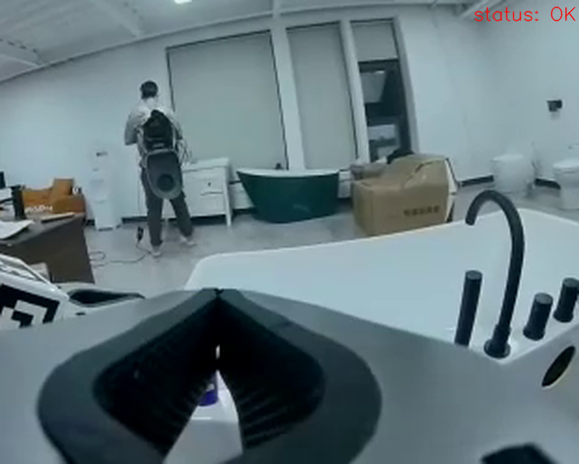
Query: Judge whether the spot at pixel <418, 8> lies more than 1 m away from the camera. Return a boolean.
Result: True
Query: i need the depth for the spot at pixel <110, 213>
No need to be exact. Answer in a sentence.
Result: The camera is separated from the spot at pixel <110, 213> by 3.4 m.
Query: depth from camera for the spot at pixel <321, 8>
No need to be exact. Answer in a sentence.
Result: Along the camera's viewing axis, the spot at pixel <321, 8> is 3.1 m out.
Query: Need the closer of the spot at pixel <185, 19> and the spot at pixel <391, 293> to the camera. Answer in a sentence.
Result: Of the two, the spot at pixel <185, 19> and the spot at pixel <391, 293>, the one nearest the camera is the spot at pixel <391, 293>.
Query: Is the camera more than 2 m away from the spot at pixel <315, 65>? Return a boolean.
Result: True
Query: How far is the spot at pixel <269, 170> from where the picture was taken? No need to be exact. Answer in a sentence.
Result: From where the picture was taken, the spot at pixel <269, 170> is about 3.6 m away.
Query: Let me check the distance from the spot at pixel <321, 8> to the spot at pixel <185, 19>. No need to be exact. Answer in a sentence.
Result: Going straight from the spot at pixel <321, 8> to the spot at pixel <185, 19> covers 1.9 m.
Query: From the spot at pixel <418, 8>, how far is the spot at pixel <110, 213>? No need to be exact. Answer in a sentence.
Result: As the crow flies, the spot at pixel <418, 8> to the spot at pixel <110, 213> is 5.3 m.
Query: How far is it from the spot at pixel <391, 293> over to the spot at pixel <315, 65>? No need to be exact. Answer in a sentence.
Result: The distance separating the spot at pixel <391, 293> and the spot at pixel <315, 65> is roughly 3.4 m.
